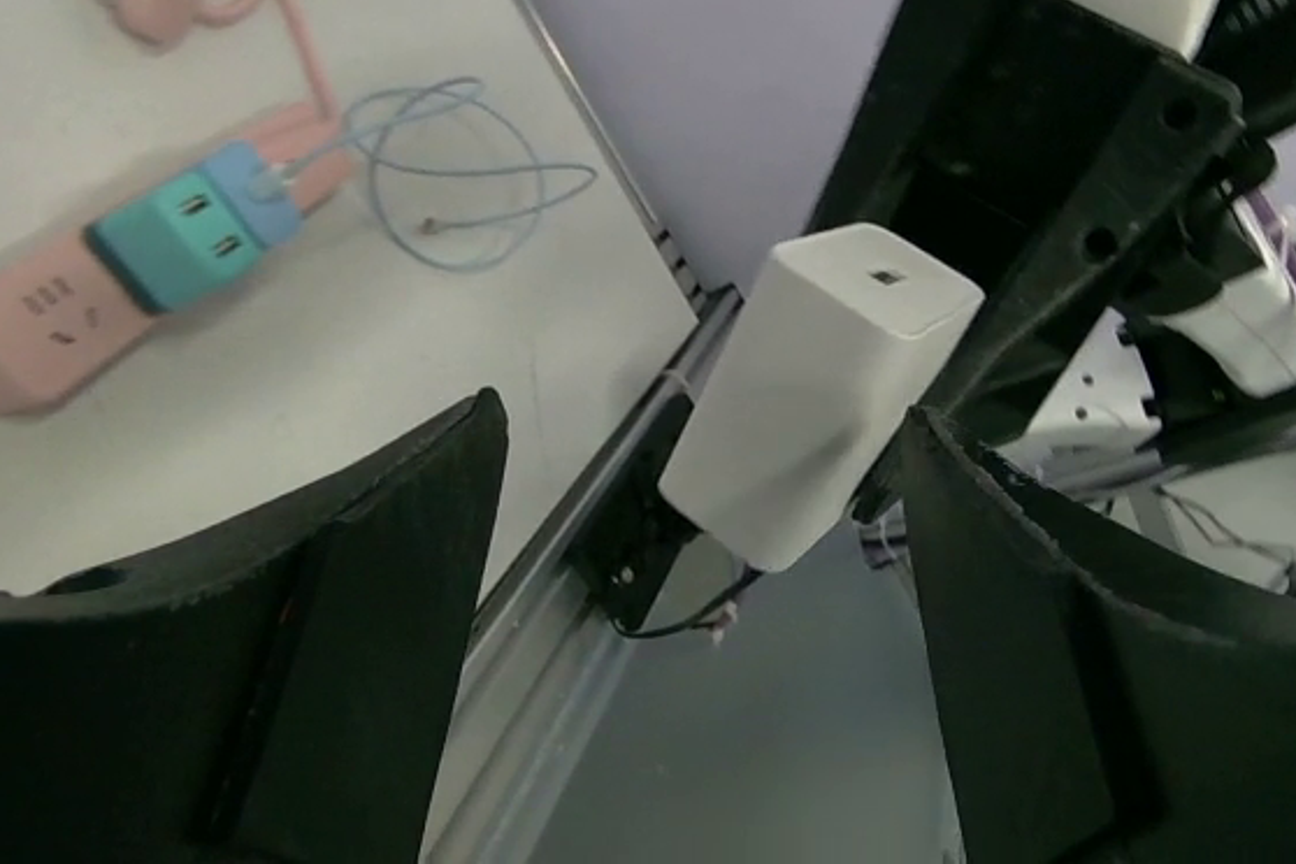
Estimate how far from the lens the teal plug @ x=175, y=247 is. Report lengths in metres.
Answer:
0.325 m or so.
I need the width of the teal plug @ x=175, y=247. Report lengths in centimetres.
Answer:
I'd estimate 5.2 cm.
